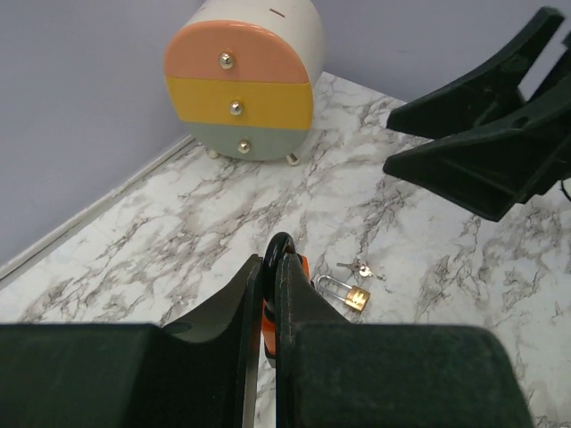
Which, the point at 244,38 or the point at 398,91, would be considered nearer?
the point at 244,38

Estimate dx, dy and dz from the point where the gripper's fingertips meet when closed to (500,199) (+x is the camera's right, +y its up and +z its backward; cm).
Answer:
(14.5, 3.1, -7.5)

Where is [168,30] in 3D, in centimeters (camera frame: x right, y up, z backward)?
(-19.9, 31.1, -57.2)

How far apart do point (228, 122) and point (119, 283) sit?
0.980 ft

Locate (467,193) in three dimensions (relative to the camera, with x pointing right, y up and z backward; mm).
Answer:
(118, 17, -231)

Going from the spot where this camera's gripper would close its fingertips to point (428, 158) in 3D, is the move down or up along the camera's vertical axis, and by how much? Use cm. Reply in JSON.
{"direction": "up", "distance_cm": 5.7}

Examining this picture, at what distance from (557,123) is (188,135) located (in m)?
0.634

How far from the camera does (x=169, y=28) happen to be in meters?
0.573

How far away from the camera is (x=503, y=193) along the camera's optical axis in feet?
0.728

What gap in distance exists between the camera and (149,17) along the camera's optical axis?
0.536m

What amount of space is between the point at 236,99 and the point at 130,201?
0.862 feet

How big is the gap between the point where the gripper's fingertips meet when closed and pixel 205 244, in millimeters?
416

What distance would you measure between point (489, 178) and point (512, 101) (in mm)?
77

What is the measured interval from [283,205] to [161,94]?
11.74 inches

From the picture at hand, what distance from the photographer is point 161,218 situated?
1.913 feet

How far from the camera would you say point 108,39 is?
0.506 meters

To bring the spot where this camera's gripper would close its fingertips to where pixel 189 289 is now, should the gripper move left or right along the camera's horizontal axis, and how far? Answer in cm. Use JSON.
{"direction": "left", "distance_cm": 13.5}

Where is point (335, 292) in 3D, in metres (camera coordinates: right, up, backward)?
(0.065, -0.101, -0.484)

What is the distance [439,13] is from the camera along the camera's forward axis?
625 mm

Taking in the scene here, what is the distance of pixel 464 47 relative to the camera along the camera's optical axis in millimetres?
635

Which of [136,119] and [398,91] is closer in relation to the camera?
[136,119]

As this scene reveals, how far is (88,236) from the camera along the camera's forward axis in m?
0.569

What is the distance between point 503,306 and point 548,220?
17.8 cm

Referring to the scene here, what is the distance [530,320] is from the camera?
446 mm

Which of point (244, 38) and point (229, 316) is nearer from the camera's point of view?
point (229, 316)

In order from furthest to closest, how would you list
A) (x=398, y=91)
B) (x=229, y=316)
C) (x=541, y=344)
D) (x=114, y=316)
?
(x=398, y=91)
(x=114, y=316)
(x=541, y=344)
(x=229, y=316)

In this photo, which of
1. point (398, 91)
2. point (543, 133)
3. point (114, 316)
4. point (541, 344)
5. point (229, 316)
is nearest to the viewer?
point (229, 316)
